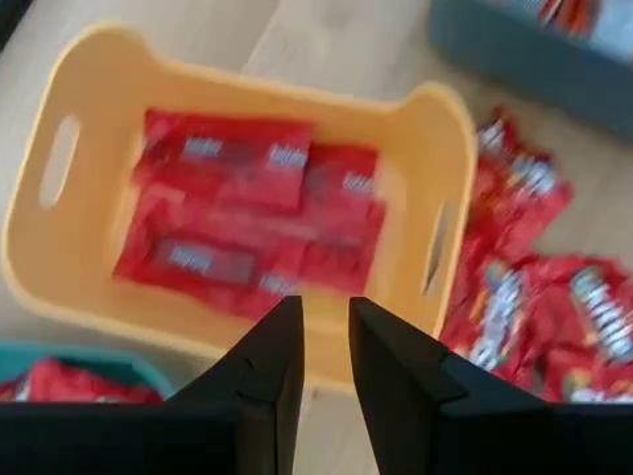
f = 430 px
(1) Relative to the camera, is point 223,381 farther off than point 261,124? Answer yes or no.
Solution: no
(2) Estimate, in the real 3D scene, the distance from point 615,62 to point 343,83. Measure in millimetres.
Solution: around 144 mm
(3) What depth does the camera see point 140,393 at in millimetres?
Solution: around 235 mm
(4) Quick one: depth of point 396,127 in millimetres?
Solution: around 232 mm
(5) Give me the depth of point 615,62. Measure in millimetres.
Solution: around 200 mm
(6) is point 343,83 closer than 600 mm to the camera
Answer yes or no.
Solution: yes
